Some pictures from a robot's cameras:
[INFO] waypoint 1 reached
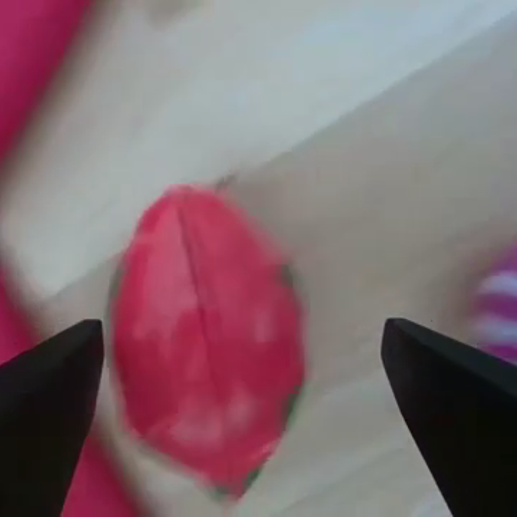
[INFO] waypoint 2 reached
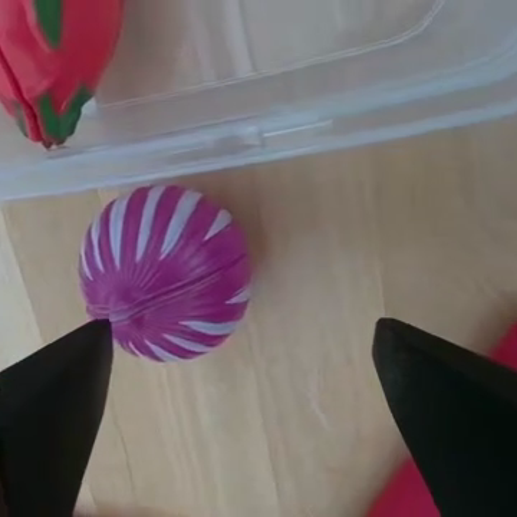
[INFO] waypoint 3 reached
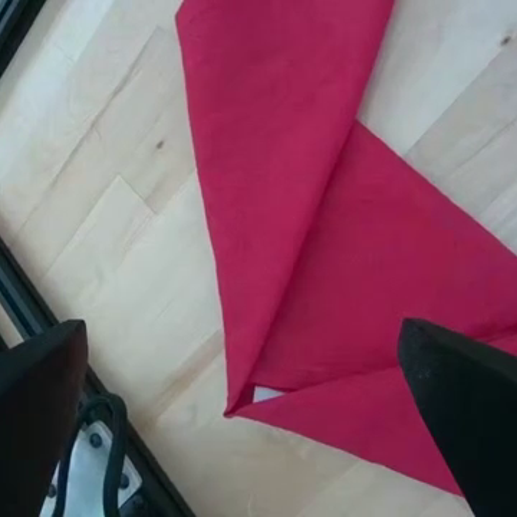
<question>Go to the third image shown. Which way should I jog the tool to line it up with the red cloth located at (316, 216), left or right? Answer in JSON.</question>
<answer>{"result": "right"}</answer>
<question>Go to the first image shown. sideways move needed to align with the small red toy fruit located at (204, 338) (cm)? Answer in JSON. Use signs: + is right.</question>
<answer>{"right_cm": -1.0}</answer>
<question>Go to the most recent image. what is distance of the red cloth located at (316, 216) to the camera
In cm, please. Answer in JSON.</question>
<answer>{"result_cm": 25.2}</answer>
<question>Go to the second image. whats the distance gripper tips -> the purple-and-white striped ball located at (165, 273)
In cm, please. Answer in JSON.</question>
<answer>{"result_cm": 2.9}</answer>
